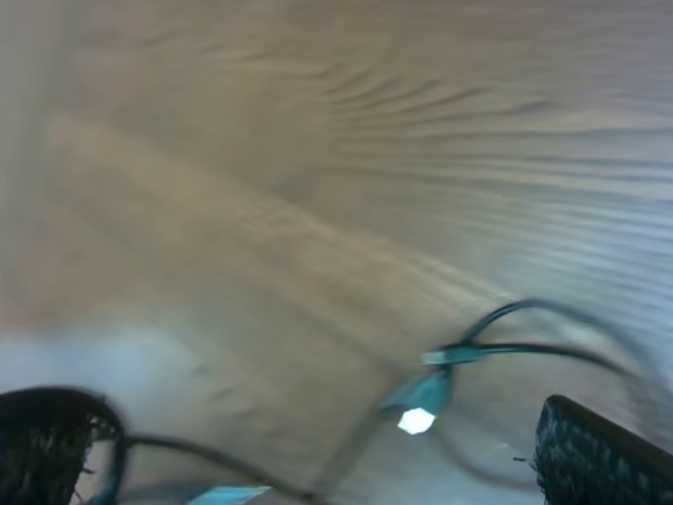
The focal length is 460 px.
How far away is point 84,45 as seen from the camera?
609mm

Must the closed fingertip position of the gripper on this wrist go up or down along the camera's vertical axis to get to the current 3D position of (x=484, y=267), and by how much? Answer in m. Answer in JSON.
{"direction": "up", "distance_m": 0.025}

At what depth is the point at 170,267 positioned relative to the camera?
446 millimetres

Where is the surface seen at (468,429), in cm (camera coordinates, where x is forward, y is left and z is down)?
(28.2, -8.1, 10.9)

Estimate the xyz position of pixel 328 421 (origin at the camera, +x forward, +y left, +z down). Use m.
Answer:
(0.331, 0.006, 0.123)

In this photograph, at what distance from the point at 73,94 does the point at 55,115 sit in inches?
1.86

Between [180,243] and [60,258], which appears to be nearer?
[180,243]

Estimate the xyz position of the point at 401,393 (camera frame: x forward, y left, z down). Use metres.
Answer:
(0.306, -0.043, 0.094)

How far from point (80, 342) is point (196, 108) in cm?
29.8

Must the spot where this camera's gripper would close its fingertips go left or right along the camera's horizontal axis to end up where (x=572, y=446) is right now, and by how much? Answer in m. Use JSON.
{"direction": "right", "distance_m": 0.048}

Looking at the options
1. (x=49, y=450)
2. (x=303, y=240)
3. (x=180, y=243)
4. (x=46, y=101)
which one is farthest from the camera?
(x=46, y=101)

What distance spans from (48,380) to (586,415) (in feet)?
2.014

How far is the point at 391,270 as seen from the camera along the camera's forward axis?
1.059 feet

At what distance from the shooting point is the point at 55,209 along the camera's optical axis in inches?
23.02

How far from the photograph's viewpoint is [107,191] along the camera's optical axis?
1.729ft

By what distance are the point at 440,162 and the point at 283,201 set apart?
0.136 m

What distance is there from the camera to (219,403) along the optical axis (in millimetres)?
388

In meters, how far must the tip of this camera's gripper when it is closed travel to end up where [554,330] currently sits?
0.214

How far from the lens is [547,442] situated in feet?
0.310

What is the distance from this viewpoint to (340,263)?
346 millimetres

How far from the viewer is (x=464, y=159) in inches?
12.09

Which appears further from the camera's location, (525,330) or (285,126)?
(285,126)

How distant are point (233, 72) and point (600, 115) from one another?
323mm

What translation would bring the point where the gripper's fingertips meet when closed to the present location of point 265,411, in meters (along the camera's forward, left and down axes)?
(0.267, 0.053, 0.093)

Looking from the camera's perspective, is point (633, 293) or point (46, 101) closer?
point (633, 293)

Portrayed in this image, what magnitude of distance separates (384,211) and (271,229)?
0.345 feet

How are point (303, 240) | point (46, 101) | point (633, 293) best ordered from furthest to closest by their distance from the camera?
point (46, 101) > point (303, 240) > point (633, 293)
